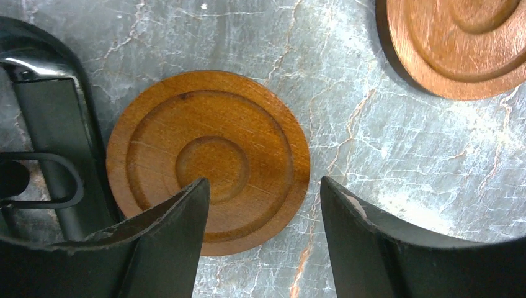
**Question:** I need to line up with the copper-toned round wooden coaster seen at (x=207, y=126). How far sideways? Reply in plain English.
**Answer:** That's 0.029 m to the left.

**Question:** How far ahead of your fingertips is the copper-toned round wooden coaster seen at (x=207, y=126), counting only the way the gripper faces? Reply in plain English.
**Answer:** I'd say 0.018 m.

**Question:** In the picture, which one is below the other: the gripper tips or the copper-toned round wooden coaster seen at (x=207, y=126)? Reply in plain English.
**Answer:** In the picture, the gripper tips are below the copper-toned round wooden coaster seen at (x=207, y=126).

